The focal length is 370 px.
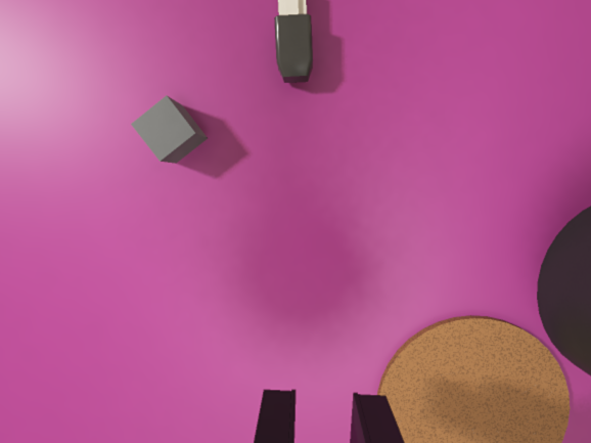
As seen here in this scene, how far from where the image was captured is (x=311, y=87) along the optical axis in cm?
16.7

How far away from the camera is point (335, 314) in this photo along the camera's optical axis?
179 mm

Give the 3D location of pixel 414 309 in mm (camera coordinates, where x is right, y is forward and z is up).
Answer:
(58, 177, -42)

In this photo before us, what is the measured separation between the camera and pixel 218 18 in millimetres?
166

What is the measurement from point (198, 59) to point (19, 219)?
11.4 centimetres

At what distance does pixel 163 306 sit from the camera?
0.181 m

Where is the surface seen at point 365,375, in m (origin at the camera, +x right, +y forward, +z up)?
(0.035, 0.181, -0.076)

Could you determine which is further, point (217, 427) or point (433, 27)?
point (217, 427)

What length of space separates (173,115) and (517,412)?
210 millimetres

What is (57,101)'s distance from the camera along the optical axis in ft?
0.564

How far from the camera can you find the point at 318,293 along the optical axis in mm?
178

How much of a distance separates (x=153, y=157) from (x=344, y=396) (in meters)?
0.148

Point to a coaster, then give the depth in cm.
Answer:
(476, 393), 17.6 cm

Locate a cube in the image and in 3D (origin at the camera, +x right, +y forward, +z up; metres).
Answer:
[169, 130], at (-0.052, 0.153, 0.038)

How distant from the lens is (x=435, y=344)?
0.174 m

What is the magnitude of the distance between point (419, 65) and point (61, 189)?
0.177 metres

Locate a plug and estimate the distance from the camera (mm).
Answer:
(293, 33), 151 mm

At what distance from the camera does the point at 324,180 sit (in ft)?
0.564
